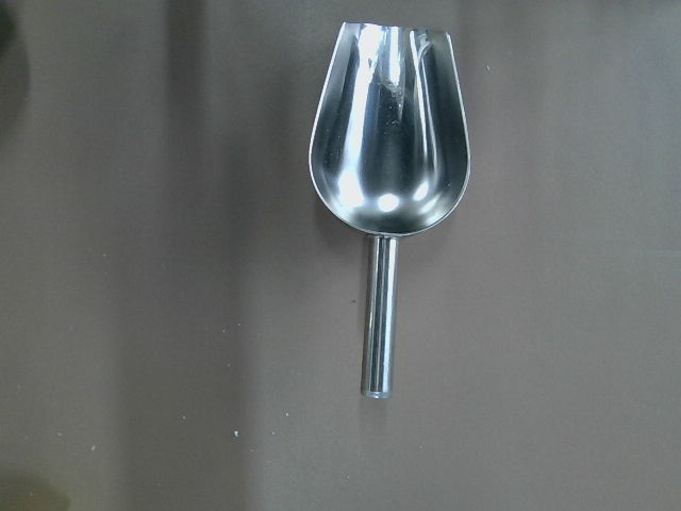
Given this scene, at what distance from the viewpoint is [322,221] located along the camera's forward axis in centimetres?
33.3

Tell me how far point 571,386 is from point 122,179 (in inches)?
13.29

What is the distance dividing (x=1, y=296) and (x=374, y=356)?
25.2cm

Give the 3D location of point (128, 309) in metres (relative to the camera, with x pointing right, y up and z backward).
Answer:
(-0.144, -0.037, -0.331)

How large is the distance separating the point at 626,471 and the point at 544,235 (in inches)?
6.94

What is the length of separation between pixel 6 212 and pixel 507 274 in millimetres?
339

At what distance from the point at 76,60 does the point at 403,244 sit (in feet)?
0.820

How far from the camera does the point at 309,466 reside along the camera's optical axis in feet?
1.109

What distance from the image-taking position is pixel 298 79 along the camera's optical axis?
1.082 feet

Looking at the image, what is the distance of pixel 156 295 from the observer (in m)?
0.331

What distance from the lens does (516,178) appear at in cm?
33.6

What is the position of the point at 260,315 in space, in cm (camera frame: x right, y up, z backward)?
(-5.5, -4.2, -33.4)

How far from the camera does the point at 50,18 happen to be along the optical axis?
1.061 feet

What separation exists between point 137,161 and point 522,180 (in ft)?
0.853

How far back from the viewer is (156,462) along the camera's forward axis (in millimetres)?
335

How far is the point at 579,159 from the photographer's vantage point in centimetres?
33.7

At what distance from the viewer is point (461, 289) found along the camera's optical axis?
337mm

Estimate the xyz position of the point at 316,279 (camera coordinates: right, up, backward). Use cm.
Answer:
(-1.7, -1.7, -33.4)
